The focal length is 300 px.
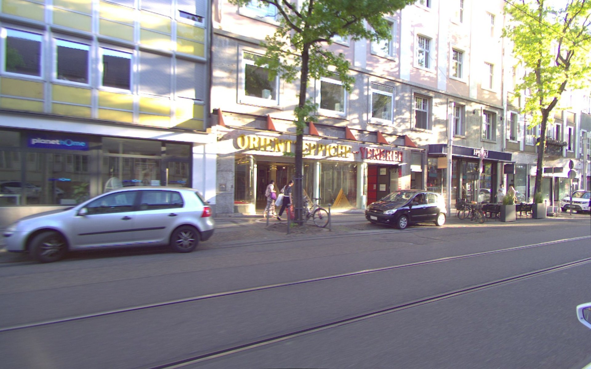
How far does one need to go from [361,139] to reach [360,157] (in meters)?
2.03

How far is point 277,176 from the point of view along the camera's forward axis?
22.6 meters

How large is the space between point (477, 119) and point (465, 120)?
156 centimetres

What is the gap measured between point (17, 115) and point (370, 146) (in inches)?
603

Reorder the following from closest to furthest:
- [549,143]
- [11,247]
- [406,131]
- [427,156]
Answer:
[11,247], [406,131], [427,156], [549,143]

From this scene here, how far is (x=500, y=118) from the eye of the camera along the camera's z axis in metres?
24.4

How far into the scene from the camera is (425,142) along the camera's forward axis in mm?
19979

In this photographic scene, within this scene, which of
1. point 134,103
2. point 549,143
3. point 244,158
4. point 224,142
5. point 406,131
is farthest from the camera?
point 549,143

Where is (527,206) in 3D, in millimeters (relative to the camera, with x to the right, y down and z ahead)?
(13167, 1095, 17405)

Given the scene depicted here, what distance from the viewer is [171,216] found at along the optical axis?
688cm

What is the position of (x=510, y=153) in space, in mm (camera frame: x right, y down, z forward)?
(17636, -2614, 25122)

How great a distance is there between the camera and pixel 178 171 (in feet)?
56.4

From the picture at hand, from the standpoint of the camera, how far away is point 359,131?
1715 cm

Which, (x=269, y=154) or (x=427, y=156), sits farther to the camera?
(x=427, y=156)

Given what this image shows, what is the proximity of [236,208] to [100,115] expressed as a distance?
6.19 metres

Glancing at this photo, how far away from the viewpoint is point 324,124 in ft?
52.3

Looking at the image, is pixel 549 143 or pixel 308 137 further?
pixel 549 143

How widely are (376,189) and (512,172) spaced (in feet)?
50.9

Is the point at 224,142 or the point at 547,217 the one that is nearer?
the point at 224,142

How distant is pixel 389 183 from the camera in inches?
751

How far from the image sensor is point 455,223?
523 inches

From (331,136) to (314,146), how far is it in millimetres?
1492

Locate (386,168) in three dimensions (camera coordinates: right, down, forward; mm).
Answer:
(5623, -1086, 19240)
